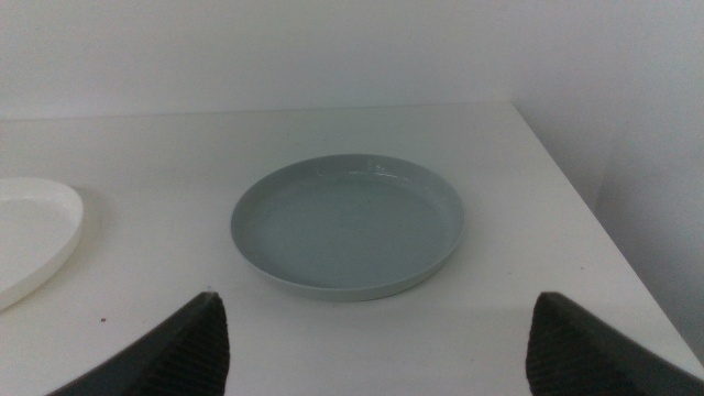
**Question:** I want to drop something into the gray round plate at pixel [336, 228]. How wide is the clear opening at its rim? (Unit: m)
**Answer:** Approx. 0.170 meters

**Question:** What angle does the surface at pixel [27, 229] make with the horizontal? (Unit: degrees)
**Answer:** Approx. 2 deg

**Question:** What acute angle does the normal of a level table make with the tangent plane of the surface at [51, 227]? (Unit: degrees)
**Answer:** Approx. 90 deg

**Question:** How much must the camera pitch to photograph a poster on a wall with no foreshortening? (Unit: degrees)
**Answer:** Approx. 33 deg

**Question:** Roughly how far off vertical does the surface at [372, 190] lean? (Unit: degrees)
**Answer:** Approx. 88 deg

